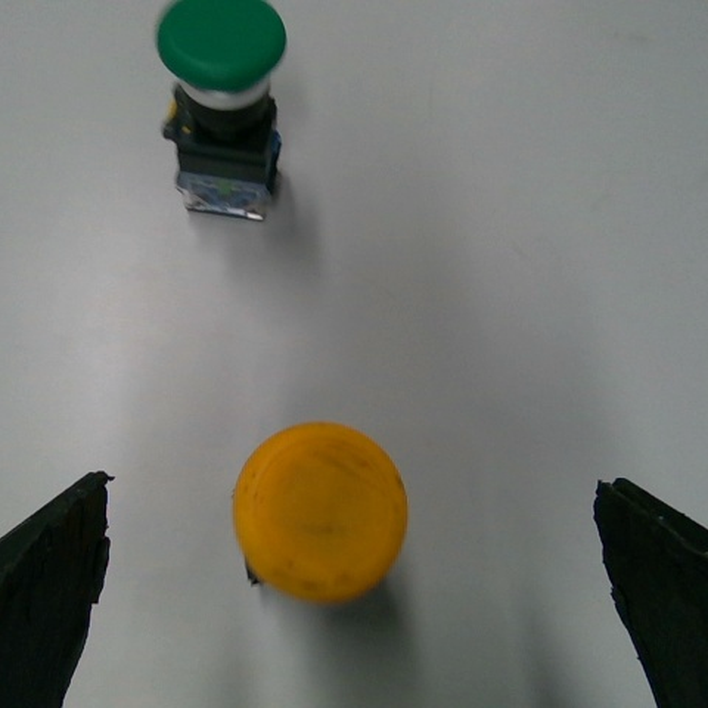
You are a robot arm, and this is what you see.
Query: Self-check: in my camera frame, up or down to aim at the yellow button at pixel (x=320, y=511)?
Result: Down in the wrist-cam view.
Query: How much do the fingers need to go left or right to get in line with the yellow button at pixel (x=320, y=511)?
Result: 0.3 cm to the left to line up with the yellow button at pixel (x=320, y=511).
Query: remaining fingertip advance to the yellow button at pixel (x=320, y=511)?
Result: Still 1.3 cm.
